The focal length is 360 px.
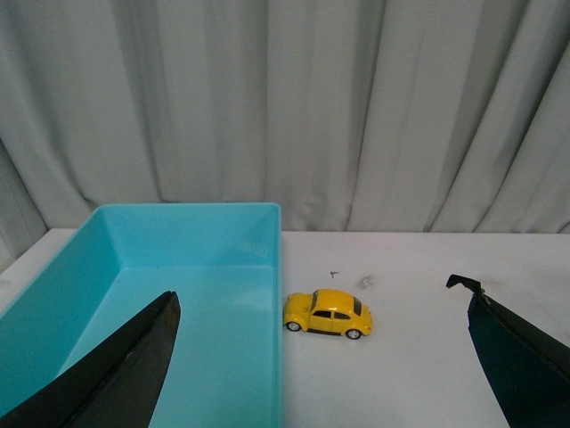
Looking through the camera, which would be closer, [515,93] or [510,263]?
[515,93]

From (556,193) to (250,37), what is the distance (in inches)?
20.26

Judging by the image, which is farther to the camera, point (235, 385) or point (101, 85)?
point (101, 85)

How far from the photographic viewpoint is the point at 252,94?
1.529ft

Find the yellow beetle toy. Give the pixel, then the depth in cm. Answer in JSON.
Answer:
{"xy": [328, 313], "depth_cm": 40.3}

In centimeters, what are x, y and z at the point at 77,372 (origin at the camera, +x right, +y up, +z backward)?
(-4.0, -3.0, -6.8)

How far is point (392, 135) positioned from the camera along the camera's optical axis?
0.490 meters

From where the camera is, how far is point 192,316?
44.0 centimetres

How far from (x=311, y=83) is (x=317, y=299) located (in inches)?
10.51

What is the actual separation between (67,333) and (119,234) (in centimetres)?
14.7

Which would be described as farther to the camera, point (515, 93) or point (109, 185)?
point (109, 185)

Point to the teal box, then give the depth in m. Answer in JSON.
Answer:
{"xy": [178, 267], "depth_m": 0.519}

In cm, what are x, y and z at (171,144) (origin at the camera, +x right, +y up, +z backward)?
(-16.1, 10.6, -50.6)

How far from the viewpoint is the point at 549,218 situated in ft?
1.946

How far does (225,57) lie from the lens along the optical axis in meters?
0.437

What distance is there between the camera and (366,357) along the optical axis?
0.392 m

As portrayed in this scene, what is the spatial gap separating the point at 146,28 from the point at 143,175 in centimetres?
19.7

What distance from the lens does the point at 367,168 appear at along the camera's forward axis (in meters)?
0.522

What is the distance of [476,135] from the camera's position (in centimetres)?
48.5
